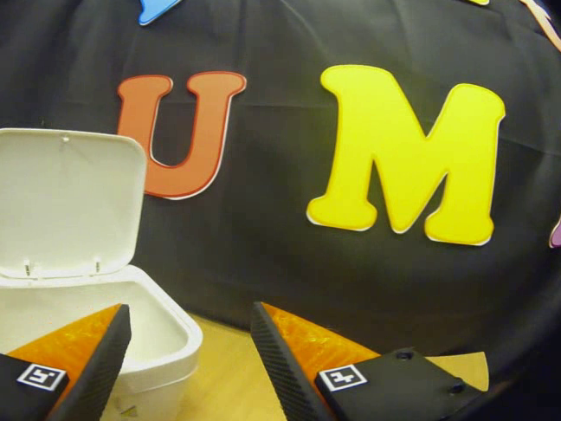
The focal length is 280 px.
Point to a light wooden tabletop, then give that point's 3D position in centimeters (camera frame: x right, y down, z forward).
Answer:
(234,386), at (-5.3, 39.4, 43.5)

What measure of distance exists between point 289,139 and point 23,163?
1.408 ft

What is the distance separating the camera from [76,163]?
23.5 centimetres

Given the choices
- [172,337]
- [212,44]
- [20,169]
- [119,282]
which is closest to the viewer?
[20,169]

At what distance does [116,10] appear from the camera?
512 mm

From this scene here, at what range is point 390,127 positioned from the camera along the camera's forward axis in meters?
0.456

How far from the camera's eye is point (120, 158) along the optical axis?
27.6cm

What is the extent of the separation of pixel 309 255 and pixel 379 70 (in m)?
0.419

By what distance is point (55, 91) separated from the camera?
54.7cm

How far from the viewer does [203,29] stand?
0.504 metres

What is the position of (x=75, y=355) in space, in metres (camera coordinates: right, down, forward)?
(-0.071, 0.069, 0.071)

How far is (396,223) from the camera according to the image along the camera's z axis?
1.566 feet

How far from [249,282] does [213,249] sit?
112 mm

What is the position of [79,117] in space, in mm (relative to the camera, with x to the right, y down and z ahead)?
(-554, -301, 580)

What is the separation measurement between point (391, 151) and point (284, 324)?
1.408 feet

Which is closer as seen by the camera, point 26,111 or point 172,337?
point 172,337

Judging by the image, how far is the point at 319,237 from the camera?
0.514 metres

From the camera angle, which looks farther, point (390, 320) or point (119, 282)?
point (390, 320)
